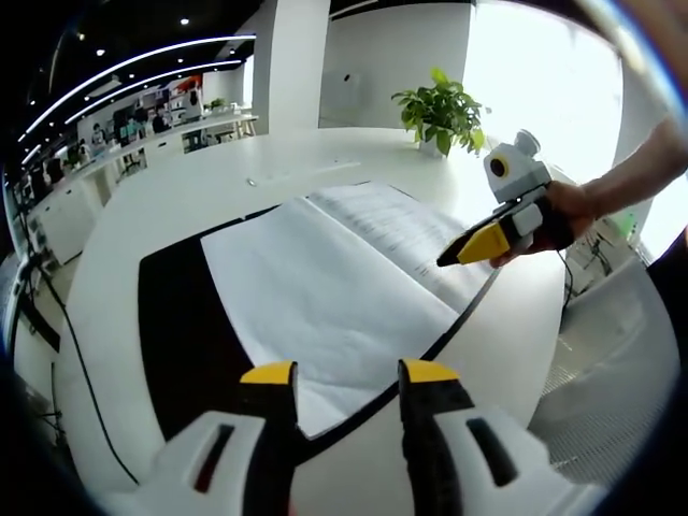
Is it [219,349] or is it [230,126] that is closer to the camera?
[219,349]

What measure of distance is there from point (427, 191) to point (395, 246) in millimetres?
261

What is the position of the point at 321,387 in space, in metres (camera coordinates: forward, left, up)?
(0.154, 0.019, -0.100)

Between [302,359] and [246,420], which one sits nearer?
[246,420]

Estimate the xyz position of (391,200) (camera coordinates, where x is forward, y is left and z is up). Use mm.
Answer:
(395, -82, 104)

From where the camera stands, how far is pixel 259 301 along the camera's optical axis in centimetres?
21.2

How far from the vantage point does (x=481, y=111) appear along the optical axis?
0.650 metres

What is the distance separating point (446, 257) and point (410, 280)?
5.1 centimetres

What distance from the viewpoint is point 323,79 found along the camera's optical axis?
2.770 meters

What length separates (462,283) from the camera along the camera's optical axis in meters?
0.245

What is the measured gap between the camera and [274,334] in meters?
0.186

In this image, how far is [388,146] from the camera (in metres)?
0.812

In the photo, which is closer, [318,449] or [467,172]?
[318,449]

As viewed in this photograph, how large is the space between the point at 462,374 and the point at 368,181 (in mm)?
423

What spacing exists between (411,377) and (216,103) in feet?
18.608

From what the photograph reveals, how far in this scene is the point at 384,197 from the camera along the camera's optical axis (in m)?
0.404

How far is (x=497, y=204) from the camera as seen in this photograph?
48.9 centimetres

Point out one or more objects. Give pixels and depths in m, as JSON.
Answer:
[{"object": "potted plant", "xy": [441, 108], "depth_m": 0.652}]
